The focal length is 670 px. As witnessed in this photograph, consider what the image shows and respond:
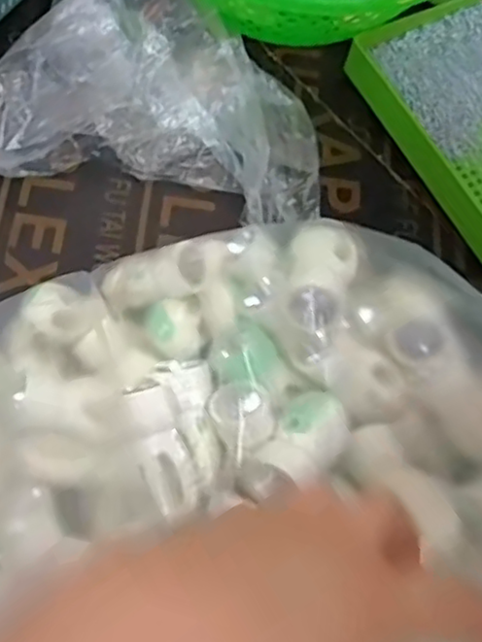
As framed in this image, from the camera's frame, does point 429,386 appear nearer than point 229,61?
Yes

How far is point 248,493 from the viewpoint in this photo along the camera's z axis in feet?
1.074

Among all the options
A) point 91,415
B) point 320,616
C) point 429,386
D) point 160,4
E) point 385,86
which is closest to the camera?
point 320,616

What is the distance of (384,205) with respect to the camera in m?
0.484

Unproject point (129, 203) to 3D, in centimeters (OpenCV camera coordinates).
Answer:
(-7.7, -8.3, 44.9)

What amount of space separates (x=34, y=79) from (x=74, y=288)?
150 mm

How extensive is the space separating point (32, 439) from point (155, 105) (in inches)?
9.23

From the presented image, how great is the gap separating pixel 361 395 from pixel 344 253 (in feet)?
0.235

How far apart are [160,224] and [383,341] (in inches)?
6.65

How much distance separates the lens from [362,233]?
1.274 ft

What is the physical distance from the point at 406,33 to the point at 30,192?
0.980 ft

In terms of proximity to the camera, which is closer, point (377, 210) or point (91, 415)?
point (91, 415)

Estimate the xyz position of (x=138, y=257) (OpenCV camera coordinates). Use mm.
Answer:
(-59, -38, 377)

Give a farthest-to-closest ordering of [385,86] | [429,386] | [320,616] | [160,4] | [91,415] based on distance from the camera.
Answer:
[385,86]
[160,4]
[429,386]
[91,415]
[320,616]

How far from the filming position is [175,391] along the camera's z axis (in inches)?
12.85

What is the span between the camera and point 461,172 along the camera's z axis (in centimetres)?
48.1

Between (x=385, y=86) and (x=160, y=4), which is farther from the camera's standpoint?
(x=385, y=86)

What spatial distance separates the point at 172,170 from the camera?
0.452 meters

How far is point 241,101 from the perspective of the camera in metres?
0.454

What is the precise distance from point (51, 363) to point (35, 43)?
212mm

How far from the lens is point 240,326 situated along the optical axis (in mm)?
364

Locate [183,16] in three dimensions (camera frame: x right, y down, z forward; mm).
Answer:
(-38, -203, 422)

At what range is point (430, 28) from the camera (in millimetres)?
500
